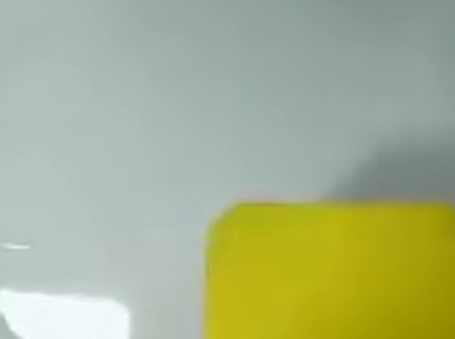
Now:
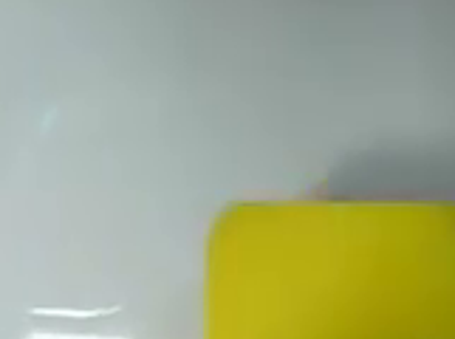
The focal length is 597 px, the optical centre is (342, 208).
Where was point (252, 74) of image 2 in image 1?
[236, 60]
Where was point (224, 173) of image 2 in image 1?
[203, 151]
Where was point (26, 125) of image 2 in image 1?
[22, 93]
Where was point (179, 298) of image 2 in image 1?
[152, 265]
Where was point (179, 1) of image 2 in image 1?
out of view
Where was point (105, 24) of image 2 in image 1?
[103, 2]
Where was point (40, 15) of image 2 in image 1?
out of view
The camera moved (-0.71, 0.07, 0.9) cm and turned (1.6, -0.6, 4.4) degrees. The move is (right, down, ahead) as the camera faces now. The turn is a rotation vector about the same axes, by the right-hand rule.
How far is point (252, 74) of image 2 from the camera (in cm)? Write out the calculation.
Same point in image 1: (236, 60)
Lens distortion: too large to triangulate
Depth by eye: about 15.4 cm
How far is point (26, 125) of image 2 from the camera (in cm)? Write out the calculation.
Same point in image 1: (22, 93)
Lens distortion: too large to triangulate
Depth by eye: about 15.4 cm
